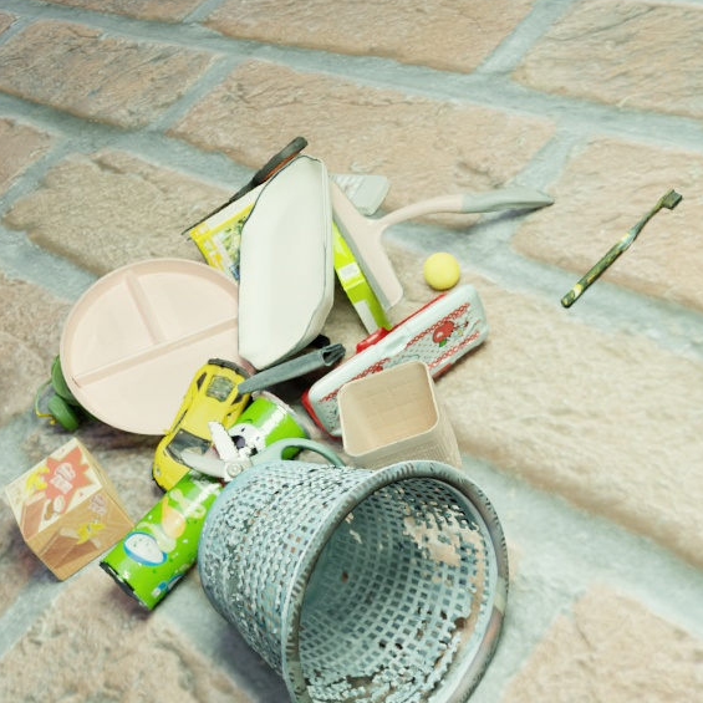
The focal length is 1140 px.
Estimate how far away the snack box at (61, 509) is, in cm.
119.9
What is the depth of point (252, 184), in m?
1.44
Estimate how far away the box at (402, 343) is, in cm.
116.4
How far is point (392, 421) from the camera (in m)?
1.01
